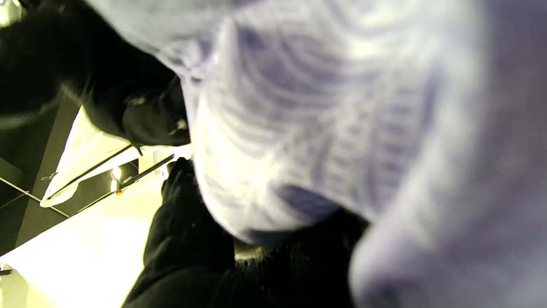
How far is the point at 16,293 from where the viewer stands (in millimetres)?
793

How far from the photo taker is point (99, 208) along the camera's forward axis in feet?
2.921

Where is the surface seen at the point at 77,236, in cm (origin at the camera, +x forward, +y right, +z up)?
(85.1, -72.3, -30.3)

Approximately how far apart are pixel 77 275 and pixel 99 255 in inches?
3.82

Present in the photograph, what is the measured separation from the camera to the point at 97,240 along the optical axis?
82.1cm

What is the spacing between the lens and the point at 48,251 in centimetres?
85.4

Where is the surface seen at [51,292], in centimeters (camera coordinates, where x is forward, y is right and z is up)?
(77.2, -75.7, -47.2)

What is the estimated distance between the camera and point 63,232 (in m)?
0.874

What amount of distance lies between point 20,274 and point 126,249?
468 mm

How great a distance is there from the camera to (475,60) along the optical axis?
38 millimetres

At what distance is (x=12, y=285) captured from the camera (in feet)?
2.668

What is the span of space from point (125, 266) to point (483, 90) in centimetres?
94.6

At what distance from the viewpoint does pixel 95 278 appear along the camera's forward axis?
29.73 inches

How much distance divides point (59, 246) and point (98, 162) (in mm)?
650

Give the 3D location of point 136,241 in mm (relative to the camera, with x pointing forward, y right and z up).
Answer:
(776, -457, -292)

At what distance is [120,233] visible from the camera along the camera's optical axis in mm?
812
